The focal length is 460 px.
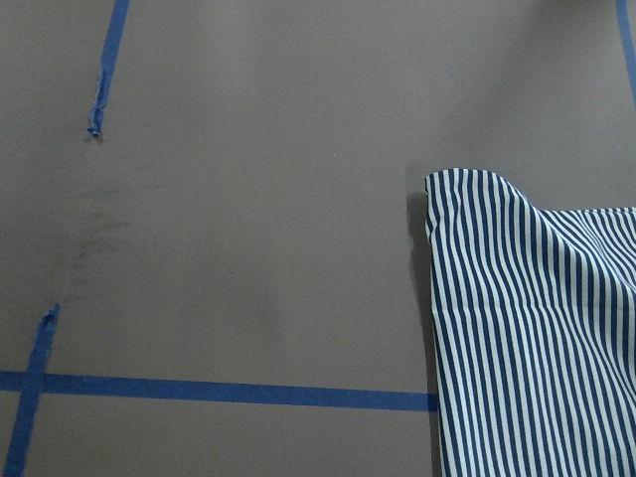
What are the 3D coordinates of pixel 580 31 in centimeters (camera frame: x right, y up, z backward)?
(21.5, 17.2, -37.7)

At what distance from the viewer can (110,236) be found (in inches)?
10.83

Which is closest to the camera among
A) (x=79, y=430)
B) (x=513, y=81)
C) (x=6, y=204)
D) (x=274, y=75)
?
(x=79, y=430)

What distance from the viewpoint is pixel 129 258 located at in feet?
0.893

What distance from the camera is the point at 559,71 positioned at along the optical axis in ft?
1.181

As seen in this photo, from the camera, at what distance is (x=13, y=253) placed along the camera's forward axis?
0.265m

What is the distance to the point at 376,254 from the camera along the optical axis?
294mm

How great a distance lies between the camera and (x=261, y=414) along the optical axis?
0.834ft

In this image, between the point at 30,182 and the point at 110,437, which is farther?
the point at 30,182

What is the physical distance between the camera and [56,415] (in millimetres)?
241

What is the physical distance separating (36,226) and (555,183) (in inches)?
13.42

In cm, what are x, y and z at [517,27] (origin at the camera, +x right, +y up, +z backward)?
(15.9, 17.1, -36.9)

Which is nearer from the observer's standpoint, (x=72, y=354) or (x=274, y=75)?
(x=72, y=354)

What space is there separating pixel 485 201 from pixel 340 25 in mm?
171

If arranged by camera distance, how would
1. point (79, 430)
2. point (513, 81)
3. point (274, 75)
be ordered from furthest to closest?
point (513, 81) > point (274, 75) > point (79, 430)

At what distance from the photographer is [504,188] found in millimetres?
301

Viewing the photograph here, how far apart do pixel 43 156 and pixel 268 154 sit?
5.48 inches

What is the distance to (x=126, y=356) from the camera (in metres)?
0.255

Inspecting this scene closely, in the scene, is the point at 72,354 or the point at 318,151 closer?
the point at 72,354

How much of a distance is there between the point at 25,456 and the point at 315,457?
0.149 m

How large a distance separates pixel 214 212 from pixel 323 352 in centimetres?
10.9

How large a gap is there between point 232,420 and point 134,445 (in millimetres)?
51

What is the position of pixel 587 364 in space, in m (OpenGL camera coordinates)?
(0.164, -0.075, -0.280)
